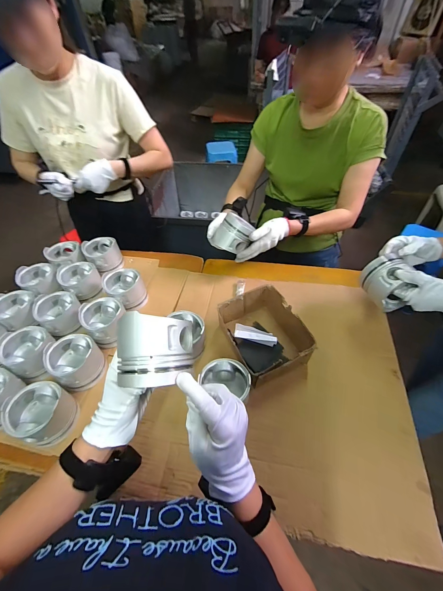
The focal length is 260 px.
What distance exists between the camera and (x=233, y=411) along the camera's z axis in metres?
0.327

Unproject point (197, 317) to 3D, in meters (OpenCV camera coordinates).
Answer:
(-0.057, 0.053, 0.630)

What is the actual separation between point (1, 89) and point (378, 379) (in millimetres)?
1384

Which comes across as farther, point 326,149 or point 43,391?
point 326,149

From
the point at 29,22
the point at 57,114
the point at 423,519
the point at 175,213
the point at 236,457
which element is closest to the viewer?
the point at 236,457

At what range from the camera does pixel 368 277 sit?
1.929 feet

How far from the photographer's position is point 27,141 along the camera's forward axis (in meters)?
0.943

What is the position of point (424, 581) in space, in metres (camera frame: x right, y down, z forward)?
(0.782, 1.105, 1.020)

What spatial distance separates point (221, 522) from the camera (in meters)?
0.274

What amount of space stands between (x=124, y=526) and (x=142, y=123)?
3.374ft

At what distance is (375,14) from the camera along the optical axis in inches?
21.94

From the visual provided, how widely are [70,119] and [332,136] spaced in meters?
0.812

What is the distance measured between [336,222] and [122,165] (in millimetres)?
739

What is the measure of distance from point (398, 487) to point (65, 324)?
796mm

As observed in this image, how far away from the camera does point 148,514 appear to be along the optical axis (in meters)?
0.279

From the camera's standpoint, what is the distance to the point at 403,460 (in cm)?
50.2

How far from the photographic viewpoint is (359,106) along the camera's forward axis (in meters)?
0.725

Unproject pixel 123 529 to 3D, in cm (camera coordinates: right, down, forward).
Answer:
(-9.5, 22.6, 25.6)

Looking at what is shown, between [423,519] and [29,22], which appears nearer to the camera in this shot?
[423,519]

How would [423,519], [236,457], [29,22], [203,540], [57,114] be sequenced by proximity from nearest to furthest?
[203,540], [236,457], [423,519], [29,22], [57,114]

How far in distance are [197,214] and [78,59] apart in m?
1.329

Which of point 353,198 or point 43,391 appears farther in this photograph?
point 353,198

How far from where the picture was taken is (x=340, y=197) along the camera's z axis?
823mm
